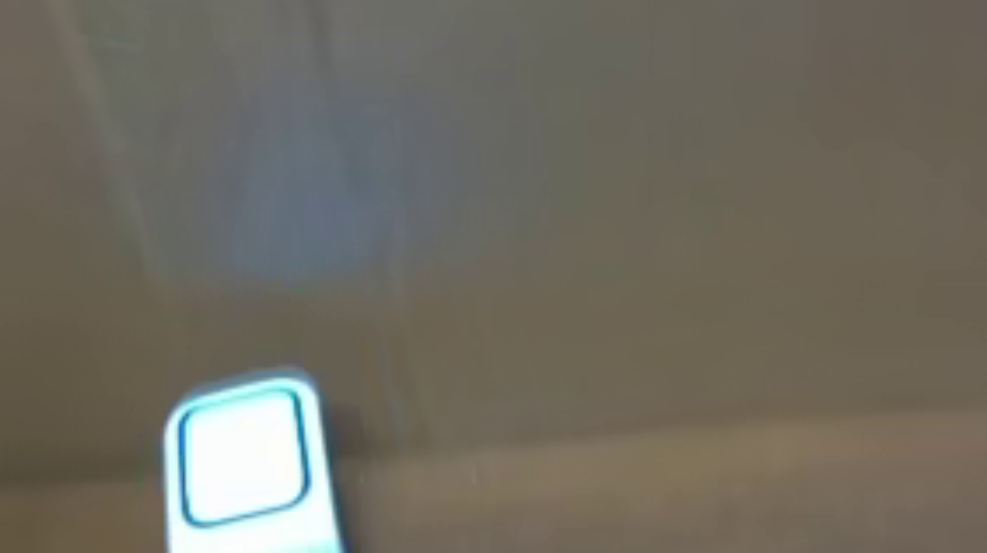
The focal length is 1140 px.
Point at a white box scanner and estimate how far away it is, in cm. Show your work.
Location: (257, 544)
Edges: (170, 521), (332, 492)
Size in pixels = sqrt((332 - 170)^2 + (521 - 492)^2) = 165 px
Actual size ≈ 9.0 cm
Depth = focal length * actual size / size in pixels = 1140 * 9.0 / 165 = 62.2 cm
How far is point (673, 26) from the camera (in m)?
0.555
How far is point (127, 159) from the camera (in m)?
0.659
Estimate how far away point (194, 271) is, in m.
0.696
